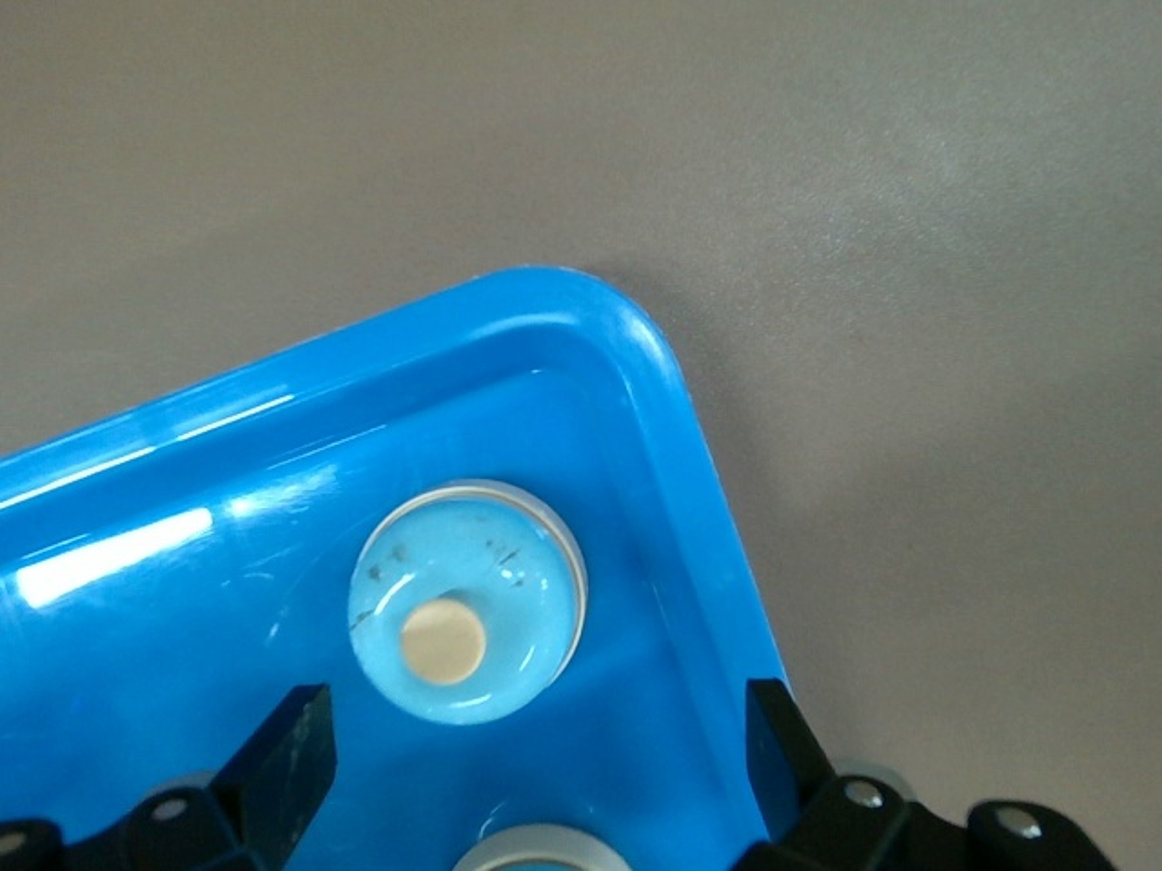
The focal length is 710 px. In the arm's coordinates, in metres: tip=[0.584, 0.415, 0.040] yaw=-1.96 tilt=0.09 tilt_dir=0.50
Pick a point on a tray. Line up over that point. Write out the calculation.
Tray: at (184, 536)
Where the gripper would land: (540, 691)
Gap right in the image ≈ -0.108 m
Gap up in the image ≈ 0.030 m
Image right, in the arm's axes = (cos(yaw), sin(yaw)) = (cos(-1.96), sin(-1.96)) = (-0.379, -0.925)
Image up, in the arm's axes = (-sin(yaw), cos(yaw)) = (0.925, -0.379)
Move = gap right × image right + gap up × image up = -0.108 × (-0.379, -0.925) + 0.030 × (0.925, -0.379) = (0.069, 0.089) m
Target = tip + move = (0.584, 0.415) + (0.069, 0.089) = (0.653, 0.504) m
Distance to move = √(0.069² + 0.089²) = 0.113 m
Lined up before the move (within 0.02 m)? 0.113 ≥ 0.02, so no
